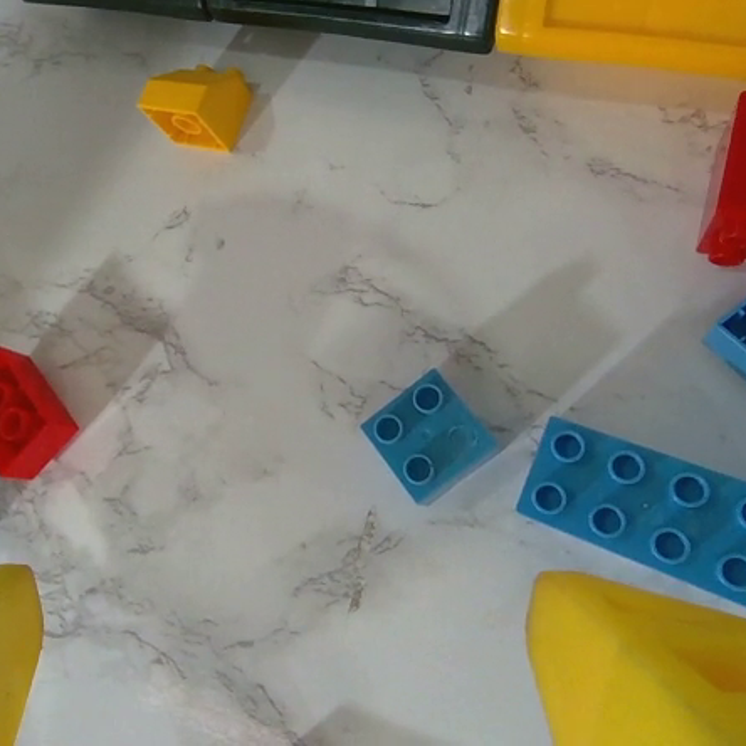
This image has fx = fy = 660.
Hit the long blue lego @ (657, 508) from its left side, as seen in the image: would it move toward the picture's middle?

no

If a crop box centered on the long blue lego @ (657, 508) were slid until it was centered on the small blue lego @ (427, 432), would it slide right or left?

left

